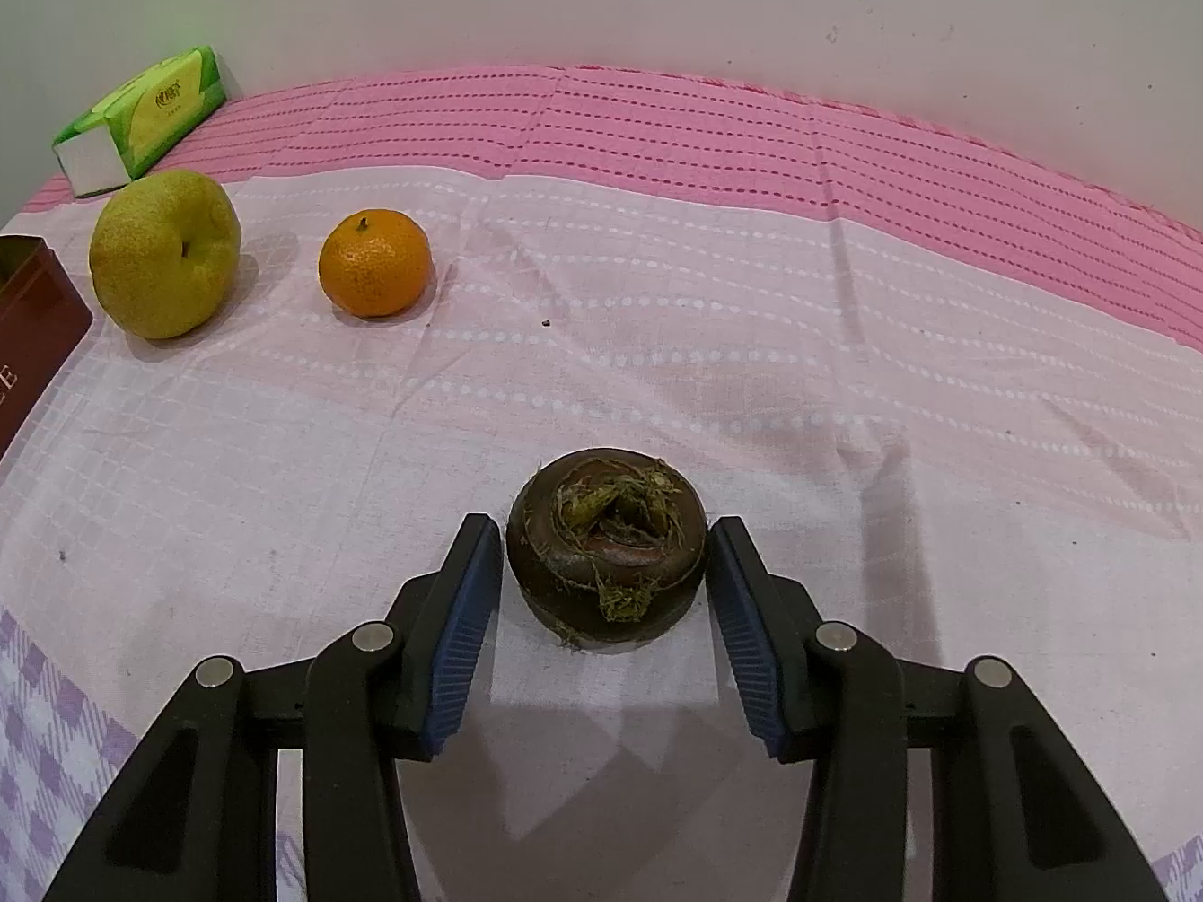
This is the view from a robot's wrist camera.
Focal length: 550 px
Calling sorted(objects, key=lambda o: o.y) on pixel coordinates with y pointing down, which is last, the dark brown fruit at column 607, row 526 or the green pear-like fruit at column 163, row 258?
the dark brown fruit
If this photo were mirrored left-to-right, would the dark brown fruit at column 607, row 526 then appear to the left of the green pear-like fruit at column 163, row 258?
yes
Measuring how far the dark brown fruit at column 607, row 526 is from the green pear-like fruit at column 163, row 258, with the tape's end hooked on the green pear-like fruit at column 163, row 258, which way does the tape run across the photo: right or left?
right
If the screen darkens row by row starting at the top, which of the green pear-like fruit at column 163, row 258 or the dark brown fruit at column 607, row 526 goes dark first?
the green pear-like fruit
